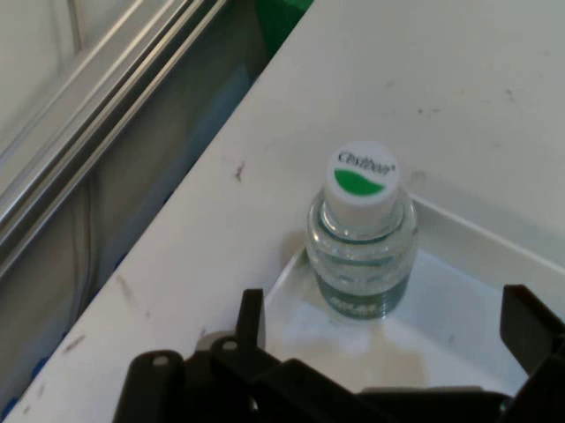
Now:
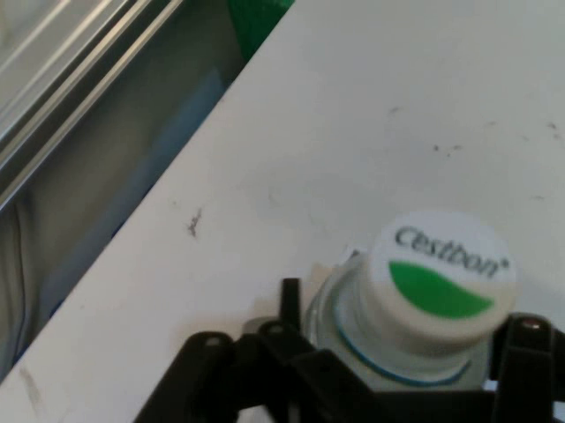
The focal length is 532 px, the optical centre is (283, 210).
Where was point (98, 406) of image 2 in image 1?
[175, 298]
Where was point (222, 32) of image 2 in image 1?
[249, 33]
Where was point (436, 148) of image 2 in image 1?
[420, 112]
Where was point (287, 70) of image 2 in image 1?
[306, 58]
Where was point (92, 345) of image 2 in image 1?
[168, 257]
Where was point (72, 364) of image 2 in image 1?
[155, 271]
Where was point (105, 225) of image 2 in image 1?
[153, 199]
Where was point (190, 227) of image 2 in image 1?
[236, 175]
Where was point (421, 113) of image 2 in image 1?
[409, 86]
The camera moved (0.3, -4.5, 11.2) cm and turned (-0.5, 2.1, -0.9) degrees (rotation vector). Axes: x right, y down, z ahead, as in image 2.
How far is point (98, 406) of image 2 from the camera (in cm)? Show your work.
Match in image 1: (175, 298)
Lens distortion: small
With the camera's turn undone = (175, 298) rotated by (0.5, -2.1, 0.9) degrees = (153, 292)
Parallax in y = 292 - 406 = -114 px
Pixels from centre = 292 - 210 = 82 px
Depth = (focal length · move down - pixels from centre · move ahead) / parallax = (532 · (-4.5) - 82 · 11.2) / (-114) = (-2394 - 918.4) / (-114) = -3312.4 / (-114) = 29.1 cm
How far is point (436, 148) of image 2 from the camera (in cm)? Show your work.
Match in image 1: (420, 112)
Lens distortion: small
With the camera's turn undone = (420, 112) rotated by (0.5, -2.1, 0.9) degrees = (401, 110)
Parallax in y = 110 - 148 = -38 px
Pixels from centre = 110 - 210 = -100 px
Depth = (focal length · move down - pixels from centre · move ahead) / parallax = (532 · (-4.5) - (-100) · 11.2) / (-38) = (-2394 - (-1120)) / (-38) = -1274 / (-38) = 33.5 cm
